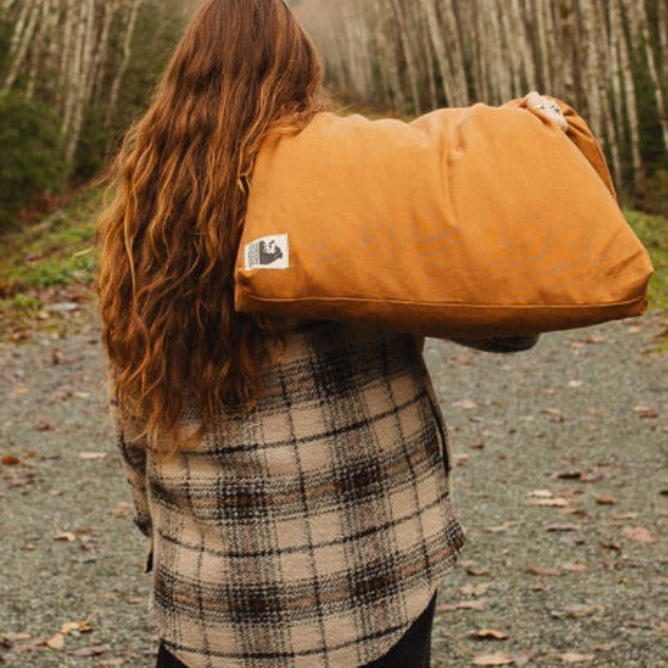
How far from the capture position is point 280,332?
2.02 m

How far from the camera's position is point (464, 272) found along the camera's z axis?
5.89 ft

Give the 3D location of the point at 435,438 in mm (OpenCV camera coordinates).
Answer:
(189, 197, 2221)

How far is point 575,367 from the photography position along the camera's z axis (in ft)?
35.4

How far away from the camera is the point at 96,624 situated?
5.30 meters

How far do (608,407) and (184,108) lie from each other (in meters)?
7.61

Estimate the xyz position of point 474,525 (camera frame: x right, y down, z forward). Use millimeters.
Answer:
(789, 1074, 6634)

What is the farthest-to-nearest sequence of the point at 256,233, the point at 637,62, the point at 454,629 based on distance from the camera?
1. the point at 637,62
2. the point at 454,629
3. the point at 256,233

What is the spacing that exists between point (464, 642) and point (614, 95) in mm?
24343

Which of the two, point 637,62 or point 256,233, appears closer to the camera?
point 256,233

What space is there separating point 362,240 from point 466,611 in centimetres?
385

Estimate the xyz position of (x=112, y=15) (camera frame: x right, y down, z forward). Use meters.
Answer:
(-6.30, -8.95, 34.84)

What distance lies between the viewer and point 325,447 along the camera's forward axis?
6.73 ft

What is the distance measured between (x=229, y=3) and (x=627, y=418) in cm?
725

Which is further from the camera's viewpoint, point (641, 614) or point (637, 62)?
point (637, 62)

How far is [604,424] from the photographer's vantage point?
8726mm

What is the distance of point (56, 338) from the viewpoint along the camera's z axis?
507 inches

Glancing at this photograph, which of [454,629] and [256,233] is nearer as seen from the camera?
[256,233]

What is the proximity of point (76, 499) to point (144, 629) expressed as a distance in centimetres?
235

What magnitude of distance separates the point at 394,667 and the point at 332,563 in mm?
257

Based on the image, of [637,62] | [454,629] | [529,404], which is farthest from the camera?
[637,62]

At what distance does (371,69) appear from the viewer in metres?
60.3

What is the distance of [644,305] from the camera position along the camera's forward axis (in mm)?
1930
